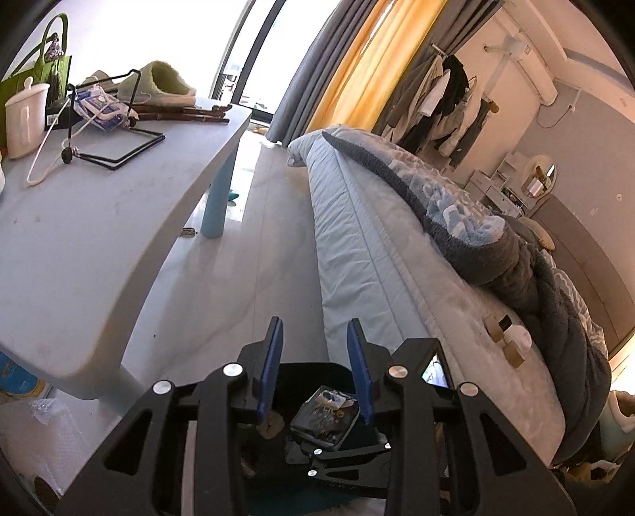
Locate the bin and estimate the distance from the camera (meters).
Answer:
(313, 367), 0.348 meters

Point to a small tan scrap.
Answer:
(270,425)

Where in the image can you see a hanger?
[51, 143]

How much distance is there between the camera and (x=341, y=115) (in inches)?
62.38

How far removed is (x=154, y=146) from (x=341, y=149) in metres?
0.593

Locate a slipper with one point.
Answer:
(158, 81)

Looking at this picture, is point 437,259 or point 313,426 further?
point 437,259

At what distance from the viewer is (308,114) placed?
155.8 centimetres

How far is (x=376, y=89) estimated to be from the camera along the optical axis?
4.863 ft

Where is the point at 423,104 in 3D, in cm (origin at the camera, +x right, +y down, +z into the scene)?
(76.9, -114.3, 134.9)

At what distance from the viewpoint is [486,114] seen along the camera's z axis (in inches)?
55.11

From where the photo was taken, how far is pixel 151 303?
1.825ft

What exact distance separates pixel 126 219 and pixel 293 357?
57.0 centimetres

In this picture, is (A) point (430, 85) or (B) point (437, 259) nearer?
(B) point (437, 259)

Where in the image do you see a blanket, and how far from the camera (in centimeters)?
(496,238), 34.5 centimeters

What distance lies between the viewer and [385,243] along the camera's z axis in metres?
0.437

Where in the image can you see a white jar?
[24, 114]

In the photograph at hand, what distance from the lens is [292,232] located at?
1.033m

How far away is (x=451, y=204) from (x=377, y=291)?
25.1cm

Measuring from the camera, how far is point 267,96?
5.806ft

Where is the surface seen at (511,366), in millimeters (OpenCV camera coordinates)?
(318, 167, 274)

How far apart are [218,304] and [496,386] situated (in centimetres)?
67.9

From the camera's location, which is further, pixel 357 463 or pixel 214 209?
pixel 214 209
